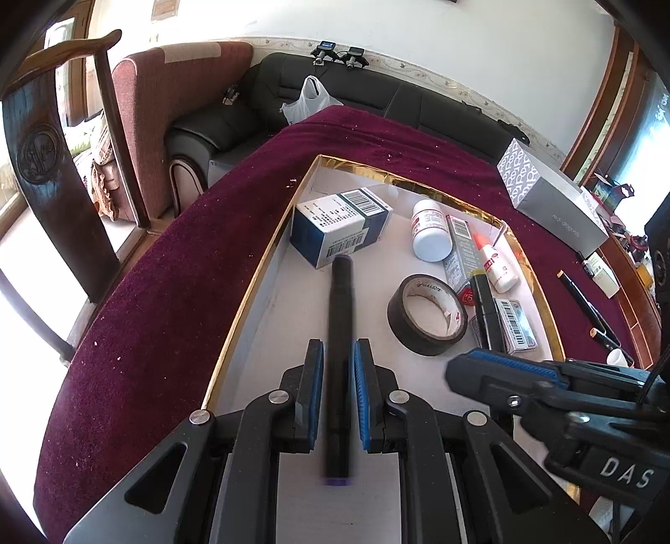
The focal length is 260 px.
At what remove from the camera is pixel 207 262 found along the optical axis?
0.161m

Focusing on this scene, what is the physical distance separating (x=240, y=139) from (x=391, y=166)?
0.969m

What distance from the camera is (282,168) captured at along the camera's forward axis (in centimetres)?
25.9

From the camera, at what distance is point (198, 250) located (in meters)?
0.166

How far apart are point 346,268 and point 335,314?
3.9 cm

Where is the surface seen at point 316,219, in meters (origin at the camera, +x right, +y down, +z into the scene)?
(-0.013, -0.042, 0.166)

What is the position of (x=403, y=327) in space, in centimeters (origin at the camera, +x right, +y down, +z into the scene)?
(4.2, 2.8, 15.7)

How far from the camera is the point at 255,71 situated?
1045mm

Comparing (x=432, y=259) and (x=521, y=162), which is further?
(x=521, y=162)

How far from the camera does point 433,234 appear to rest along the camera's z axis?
0.654 ft

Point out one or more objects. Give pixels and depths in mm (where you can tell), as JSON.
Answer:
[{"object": "wooden chair", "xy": [46, 168]}, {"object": "grey patterned box", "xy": [553, 209]}, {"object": "yellow cap", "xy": [486, 306], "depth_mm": 159}, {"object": "gold-rimmed white tray", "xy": [260, 268], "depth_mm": 123}, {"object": "blue-and-white box", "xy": [335, 226], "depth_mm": 166}, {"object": "black tape roll", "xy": [419, 343], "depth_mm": 154}]

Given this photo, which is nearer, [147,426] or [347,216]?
[147,426]

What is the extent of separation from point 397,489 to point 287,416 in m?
0.088

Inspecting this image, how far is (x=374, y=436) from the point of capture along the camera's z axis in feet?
0.215

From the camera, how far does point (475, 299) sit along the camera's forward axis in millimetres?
167

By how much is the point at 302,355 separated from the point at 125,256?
55.6 centimetres

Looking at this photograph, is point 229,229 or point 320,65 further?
point 320,65

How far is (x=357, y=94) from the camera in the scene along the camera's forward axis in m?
1.093
